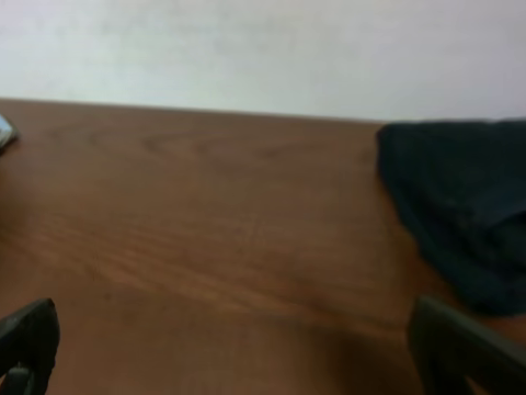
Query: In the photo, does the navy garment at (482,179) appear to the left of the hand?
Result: No
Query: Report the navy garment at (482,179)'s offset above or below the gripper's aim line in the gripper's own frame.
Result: 5.5 cm down
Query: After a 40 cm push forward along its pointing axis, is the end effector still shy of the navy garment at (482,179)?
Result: No
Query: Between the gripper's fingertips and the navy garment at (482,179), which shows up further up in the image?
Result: The navy garment at (482,179)
